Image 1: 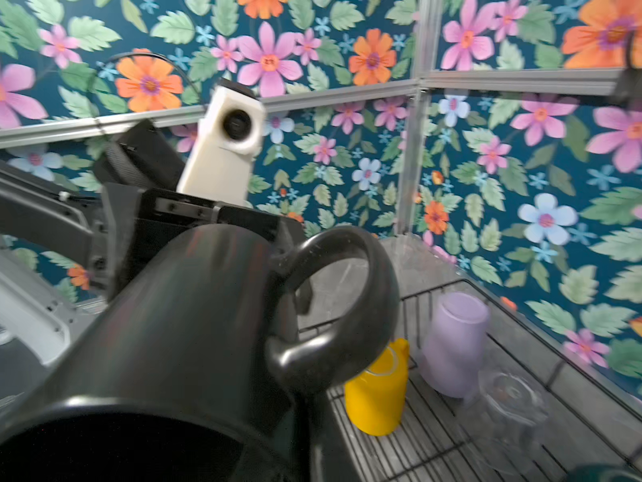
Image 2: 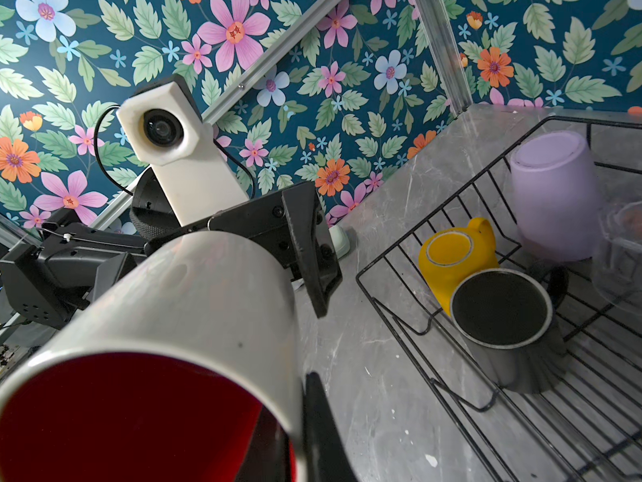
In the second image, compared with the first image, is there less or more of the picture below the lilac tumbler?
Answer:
more
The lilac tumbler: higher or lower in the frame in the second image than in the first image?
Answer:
higher
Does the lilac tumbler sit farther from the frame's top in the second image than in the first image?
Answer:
no
